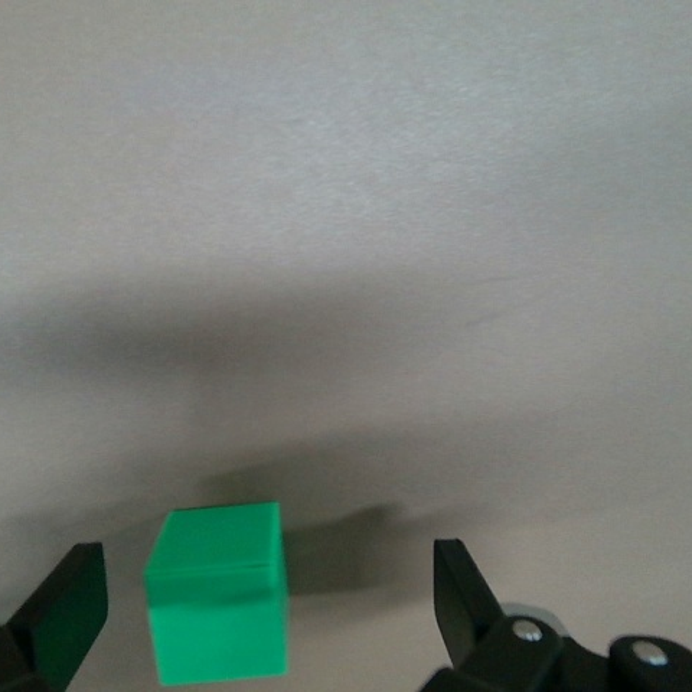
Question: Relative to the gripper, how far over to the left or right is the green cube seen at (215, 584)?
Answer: 1.3 centimeters to the left.

